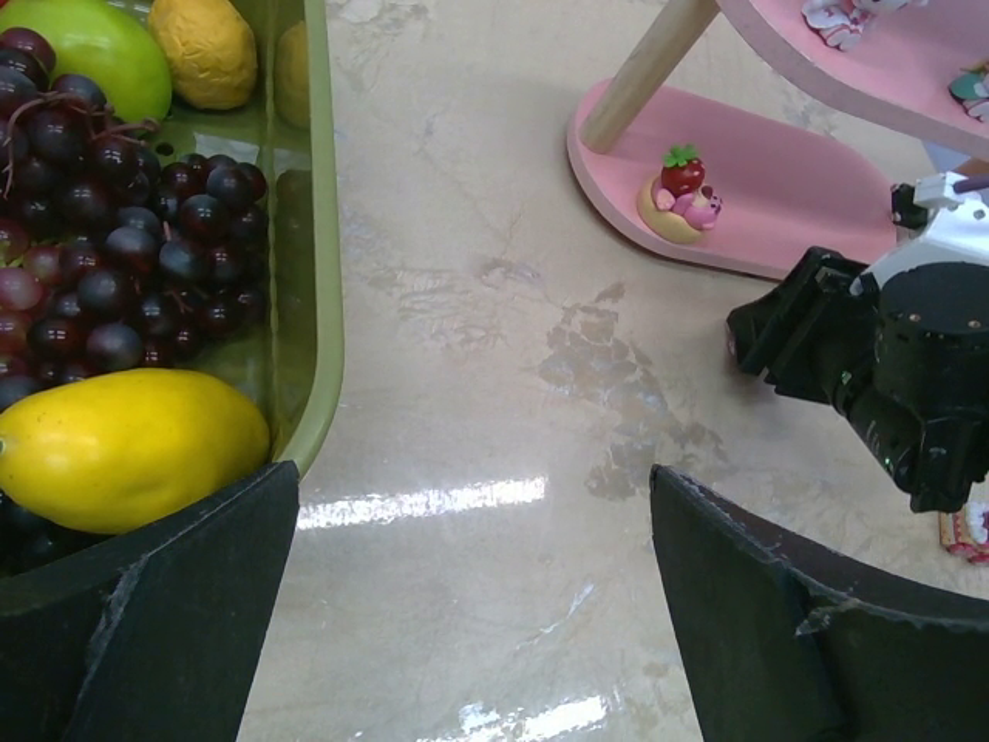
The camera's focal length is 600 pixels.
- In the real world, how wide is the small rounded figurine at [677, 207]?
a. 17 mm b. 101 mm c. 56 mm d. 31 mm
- c.
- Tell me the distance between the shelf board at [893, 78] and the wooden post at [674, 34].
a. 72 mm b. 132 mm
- b.
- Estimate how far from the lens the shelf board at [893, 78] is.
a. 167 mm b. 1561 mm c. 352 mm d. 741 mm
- c.
